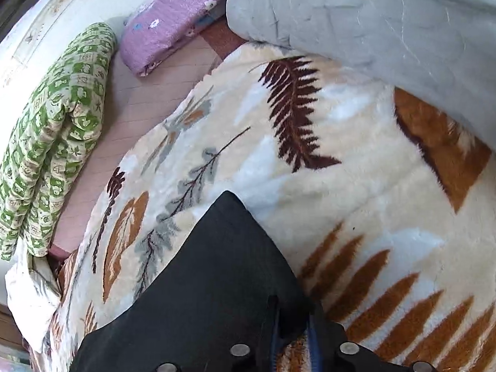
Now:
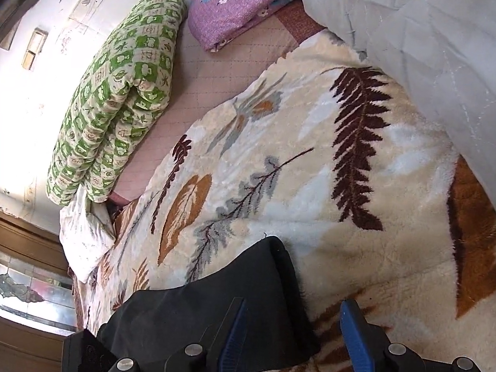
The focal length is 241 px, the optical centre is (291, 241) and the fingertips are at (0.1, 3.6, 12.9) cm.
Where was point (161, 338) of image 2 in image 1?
[115, 371]
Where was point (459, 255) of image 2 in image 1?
[429, 156]
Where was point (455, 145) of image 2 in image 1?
[388, 80]
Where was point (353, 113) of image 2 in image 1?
[284, 90]
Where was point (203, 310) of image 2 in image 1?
[161, 314]
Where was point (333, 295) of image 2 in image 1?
[309, 243]
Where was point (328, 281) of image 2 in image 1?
[298, 230]
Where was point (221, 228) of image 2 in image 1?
[164, 227]
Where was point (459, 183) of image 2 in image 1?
[403, 108]
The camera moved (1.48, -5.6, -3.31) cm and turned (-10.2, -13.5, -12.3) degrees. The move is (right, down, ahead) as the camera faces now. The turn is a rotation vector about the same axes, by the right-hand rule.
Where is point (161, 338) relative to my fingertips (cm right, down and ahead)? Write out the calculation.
In image 1: (115, 371)
Lens distortion: too large to triangulate
Estimated depth ≈ 26.1 cm
Right of the camera ≈ -16.9 cm
Down from the camera ≈ 12.5 cm
From the fingertips = (right, down, depth) − fingertips = (-16.9, 12.5, 26.1) − (0.1, 3.6, 12.9) = (-17.0, 8.9, 13.2) cm
Is that point where the fingertips would close? no
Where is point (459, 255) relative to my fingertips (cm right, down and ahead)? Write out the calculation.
In image 1: (429, 156)
Lens distortion: too large to triangulate
Estimated depth ≈ 12.1 cm
Right of the camera ≈ 10.3 cm
Down from the camera ≈ 0.9 cm
From the fingertips = (right, down, depth) − fingertips = (10.3, 0.9, 12.1) − (0.1, 3.6, 12.9) = (10.2, -2.7, -0.8) cm
Is that point where the fingertips would close? no
